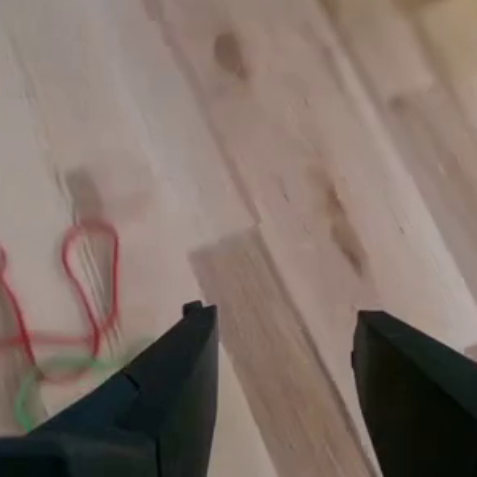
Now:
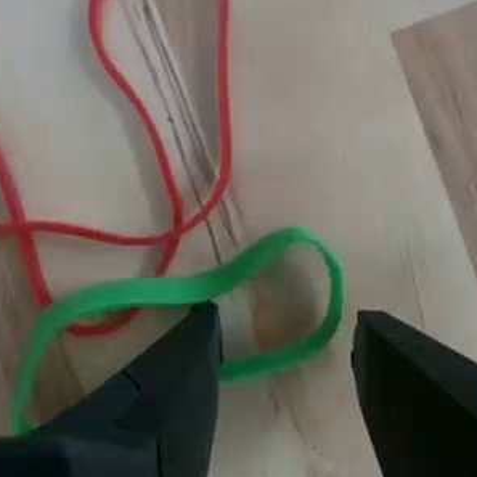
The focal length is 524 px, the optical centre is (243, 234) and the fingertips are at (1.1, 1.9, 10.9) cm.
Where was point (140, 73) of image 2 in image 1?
[81, 274]
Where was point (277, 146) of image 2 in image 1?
[138, 303]
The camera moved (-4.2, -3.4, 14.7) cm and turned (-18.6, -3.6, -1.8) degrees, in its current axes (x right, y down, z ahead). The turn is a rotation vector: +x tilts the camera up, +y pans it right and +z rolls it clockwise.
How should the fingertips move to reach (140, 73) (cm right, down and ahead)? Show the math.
Same point in image 1: (81, 274)
Lens distortion: small, but the shift is too small to rely on once the turn is undone
Depth: about 10.6 cm
Right of the camera = (x - centre x) * depth / focal length = (140 - 243) * 10.6 / 524 = -2.1 cm
Down from the camera = (y - centre y) * depth / focal length = (73 - 234) * 10.6 / 524 = -3.3 cm
From the fingertips = (right, down, depth) - fingertips = (-2.1, -3.3, 10.6) - (1.1, 1.9, 10.9) = (-3.2, -5.2, -0.3) cm
Is that point where the fingertips would close? no
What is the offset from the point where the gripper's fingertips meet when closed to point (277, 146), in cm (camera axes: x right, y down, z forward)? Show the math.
Same point in image 1: (138, 303)
Lens distortion: small
Corrected for the turn = (138, 303) rotated by (18.6, 3.6, 1.8) degrees = (172, 129)
Shift in x = 172 - 277 = -105 px
Pixels from centre = 172 - 243 = -71 px
Depth = (focal length * move right - pixels from centre * move ahead) / shift = (524 * (-4.2) - (-71) * 14.7) / (-105) = (-2200.8 - (-1043.7)) / (-105) = -1157.1 / (-105) = 11.0 cm
Right of the camera = (x - centre x) * depth / focal length = (277 - 243) * 11.0 / 524 = 0.7 cm
Down from the camera = (y - centre y) * depth / focal length = (146 - 234) * 11.0 / 524 = -1.8 cm
From the fingertips = (right, down, depth) - fingertips = (0.7, -1.8, 11.0) - (1.1, 1.9, 10.9) = (-0.4, -3.7, 0.1) cm
Is that point where the fingertips would close? no
